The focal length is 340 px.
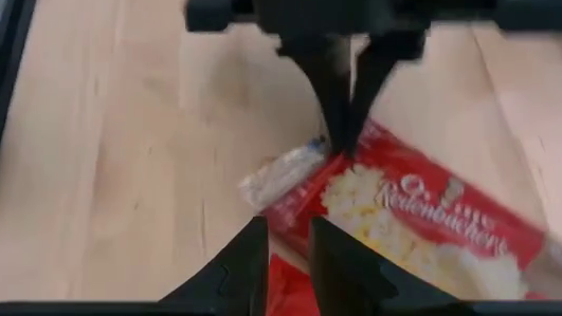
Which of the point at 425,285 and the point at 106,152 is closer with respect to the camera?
the point at 425,285

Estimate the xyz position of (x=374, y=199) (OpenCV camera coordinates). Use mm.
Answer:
(54, 24, 204)

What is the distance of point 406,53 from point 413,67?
3.42 inches

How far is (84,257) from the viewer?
173 millimetres

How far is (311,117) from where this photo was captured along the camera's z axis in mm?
229

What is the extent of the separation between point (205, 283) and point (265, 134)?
16.1 cm

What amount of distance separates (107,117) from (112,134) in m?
0.01

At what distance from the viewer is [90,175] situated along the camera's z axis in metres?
0.19

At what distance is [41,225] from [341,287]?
0.568ft

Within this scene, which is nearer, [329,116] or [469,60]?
[329,116]

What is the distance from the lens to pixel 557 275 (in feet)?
0.65

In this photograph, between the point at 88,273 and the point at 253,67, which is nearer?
the point at 88,273

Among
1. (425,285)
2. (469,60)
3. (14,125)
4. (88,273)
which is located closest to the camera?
(425,285)

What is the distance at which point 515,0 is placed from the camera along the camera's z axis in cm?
14.0

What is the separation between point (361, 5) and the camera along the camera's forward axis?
0.12 metres

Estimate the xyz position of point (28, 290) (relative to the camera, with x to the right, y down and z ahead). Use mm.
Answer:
(-128, 67, 163)

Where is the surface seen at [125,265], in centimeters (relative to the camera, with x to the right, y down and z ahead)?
(-8.2, 5.7, 17.4)

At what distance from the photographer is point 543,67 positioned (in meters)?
0.28

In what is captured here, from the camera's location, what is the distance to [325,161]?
0.700 ft

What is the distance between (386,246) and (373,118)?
87 mm

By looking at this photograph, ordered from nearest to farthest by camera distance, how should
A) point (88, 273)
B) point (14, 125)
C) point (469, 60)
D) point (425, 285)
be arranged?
point (425, 285) → point (88, 273) → point (14, 125) → point (469, 60)

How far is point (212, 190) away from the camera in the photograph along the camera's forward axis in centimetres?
19.8

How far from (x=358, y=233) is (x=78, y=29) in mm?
229
